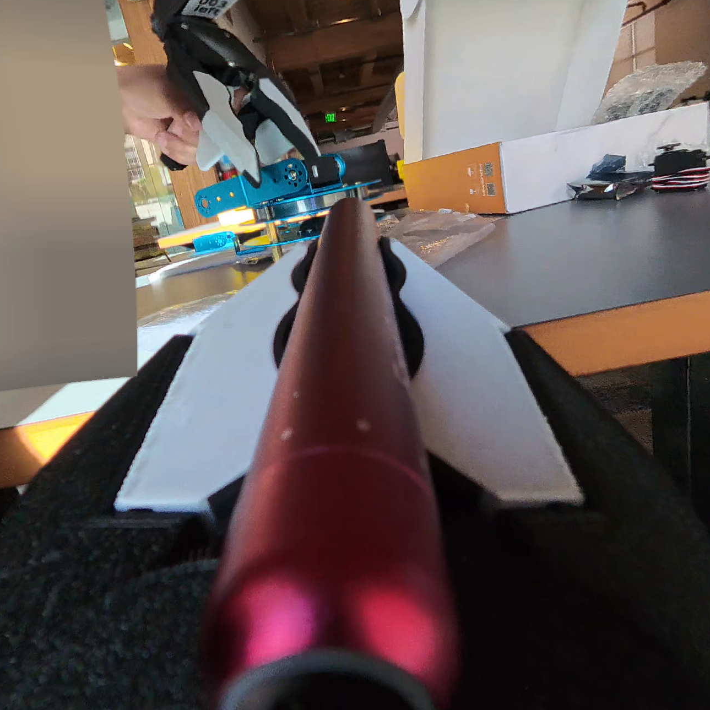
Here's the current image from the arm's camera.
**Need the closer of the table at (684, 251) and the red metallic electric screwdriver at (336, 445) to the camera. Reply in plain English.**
Checking the table at (684, 251) against the red metallic electric screwdriver at (336, 445), the one with less depth is the red metallic electric screwdriver.

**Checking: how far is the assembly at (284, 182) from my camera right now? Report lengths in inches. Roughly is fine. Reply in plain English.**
From where the picture was taken, the assembly at (284, 182) is about 13 inches away.

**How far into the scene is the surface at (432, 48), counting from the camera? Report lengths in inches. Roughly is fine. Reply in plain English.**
The depth at the surface at (432, 48) is 24 inches.

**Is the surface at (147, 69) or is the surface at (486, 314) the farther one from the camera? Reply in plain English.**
Checking the surface at (147, 69) against the surface at (486, 314), the farther from the camera turns out to be the surface at (147, 69).

